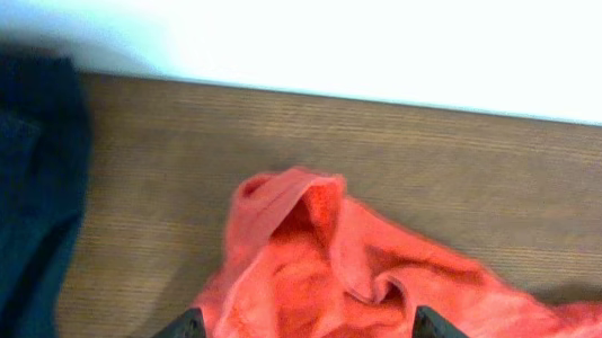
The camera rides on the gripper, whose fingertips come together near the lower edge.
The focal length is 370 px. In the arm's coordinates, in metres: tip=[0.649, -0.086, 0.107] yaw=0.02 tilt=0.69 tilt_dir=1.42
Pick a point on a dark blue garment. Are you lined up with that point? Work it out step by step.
Dark blue garment: pixel (16, 96)
Spot straight below the gripper: (282, 303)
Error right in the picture ≈ -0.126 m
Error up in the picture ≈ 0.092 m
Picture right, in the arm's axes = (cos(yaw), sin(yaw)) = (cos(0.02), sin(0.02)) = (1.000, 0.020)
Picture up, in the arm's axes = (-sin(yaw), cos(yaw)) = (-0.020, 1.000)
Move = error right × picture right + error up × picture up = -0.126 × (1.000, 0.020) + 0.092 × (-0.020, 1.000) = (-0.128, 0.089) m
New position = tip + move = (0.649, -0.086) + (-0.128, 0.089) = (0.521, 0.003) m
Distance to move = √((-0.128)² + 0.089²) = 0.156 m
Lined up (within 0.02 m)? 0.156 ≥ 0.02, so no
